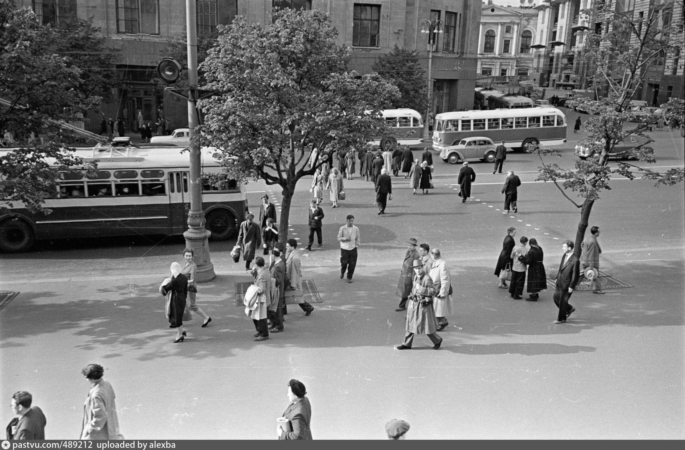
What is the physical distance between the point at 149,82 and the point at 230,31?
33.9m

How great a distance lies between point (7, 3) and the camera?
11.2 meters

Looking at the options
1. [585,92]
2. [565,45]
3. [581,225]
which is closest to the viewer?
[581,225]

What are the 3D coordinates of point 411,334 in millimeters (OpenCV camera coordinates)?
(1095, 1735, 9734)

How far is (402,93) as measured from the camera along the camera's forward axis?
4341 cm

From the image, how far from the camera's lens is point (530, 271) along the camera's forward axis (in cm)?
1216

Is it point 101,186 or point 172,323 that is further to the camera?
point 101,186

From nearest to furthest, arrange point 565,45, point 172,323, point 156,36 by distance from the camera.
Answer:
point 172,323 → point 156,36 → point 565,45

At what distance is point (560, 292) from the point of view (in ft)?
36.0

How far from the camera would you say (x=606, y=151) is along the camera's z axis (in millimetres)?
12195

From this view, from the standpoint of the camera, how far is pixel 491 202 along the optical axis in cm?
2231

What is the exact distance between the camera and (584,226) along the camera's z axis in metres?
12.3

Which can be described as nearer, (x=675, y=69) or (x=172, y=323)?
(x=172, y=323)

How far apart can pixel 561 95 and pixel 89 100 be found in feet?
198

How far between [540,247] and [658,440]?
6.23 m

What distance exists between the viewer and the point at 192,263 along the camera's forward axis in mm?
11000

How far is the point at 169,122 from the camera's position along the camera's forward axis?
148 feet

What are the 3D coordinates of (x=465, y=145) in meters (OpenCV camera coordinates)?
(6.48, -4.18, 32.56)

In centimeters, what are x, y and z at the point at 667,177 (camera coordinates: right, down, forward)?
(593, -86, 1123)

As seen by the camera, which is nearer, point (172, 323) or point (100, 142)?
point (172, 323)

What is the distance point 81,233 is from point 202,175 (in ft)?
12.5

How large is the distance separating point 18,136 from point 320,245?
768cm

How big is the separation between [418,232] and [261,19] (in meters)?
31.0
